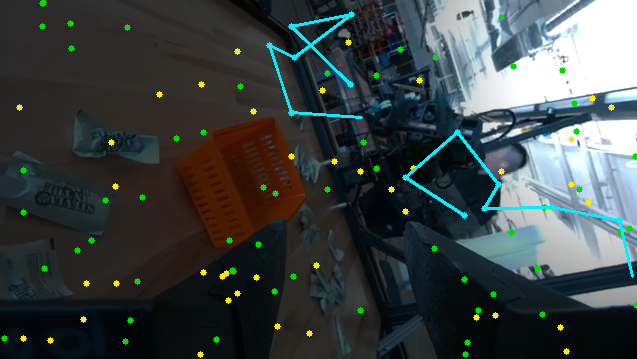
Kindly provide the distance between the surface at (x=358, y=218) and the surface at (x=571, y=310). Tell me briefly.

Close to 29.7 inches.

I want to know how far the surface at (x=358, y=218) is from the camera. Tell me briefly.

The camera is 31.4 inches from the surface at (x=358, y=218).

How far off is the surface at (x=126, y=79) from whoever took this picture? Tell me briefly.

Depth: 10.8 inches.

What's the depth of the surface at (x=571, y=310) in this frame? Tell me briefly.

It's 1.8 inches away.

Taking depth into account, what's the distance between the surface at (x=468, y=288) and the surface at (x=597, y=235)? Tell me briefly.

About 157.2 inches apart.

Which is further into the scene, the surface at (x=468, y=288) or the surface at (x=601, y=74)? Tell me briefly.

The surface at (x=601, y=74) is further away.

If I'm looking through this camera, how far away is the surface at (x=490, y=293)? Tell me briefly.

Estimated at 2.5 inches.

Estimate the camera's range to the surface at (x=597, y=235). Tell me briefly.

Roughly 120.3 inches.

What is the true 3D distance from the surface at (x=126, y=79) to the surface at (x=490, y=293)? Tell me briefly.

Just about 12.2 inches.

